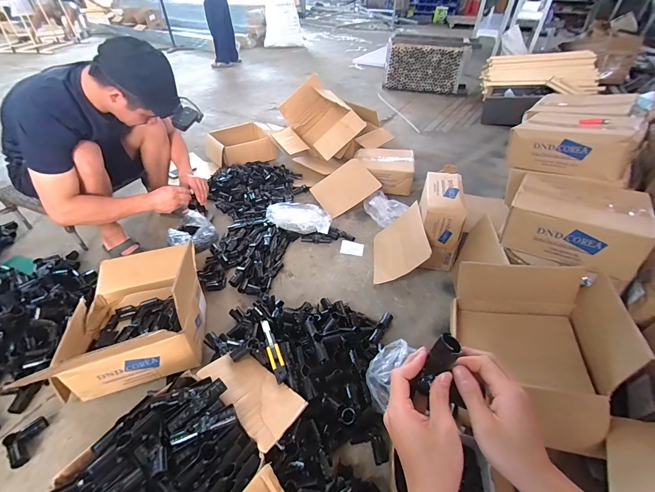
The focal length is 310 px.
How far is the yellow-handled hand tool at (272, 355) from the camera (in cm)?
82.8
